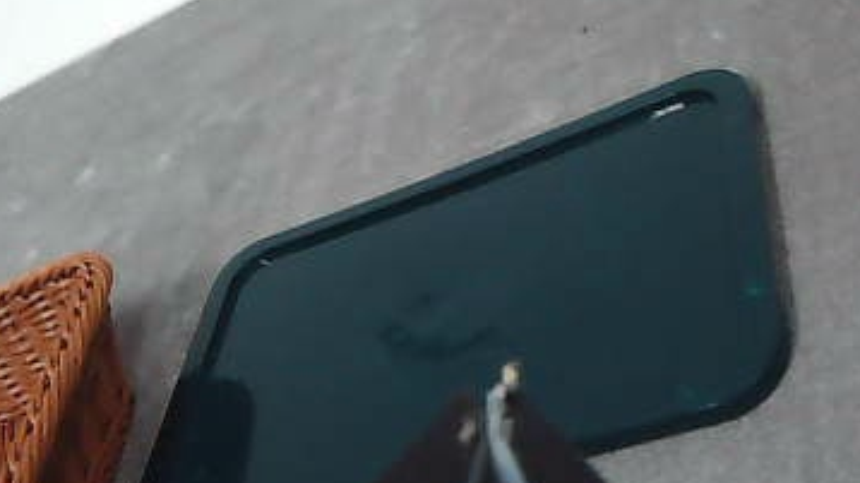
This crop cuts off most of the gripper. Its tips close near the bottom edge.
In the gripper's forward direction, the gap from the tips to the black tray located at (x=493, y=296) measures 0.267 metres.
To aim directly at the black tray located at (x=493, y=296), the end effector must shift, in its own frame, down.
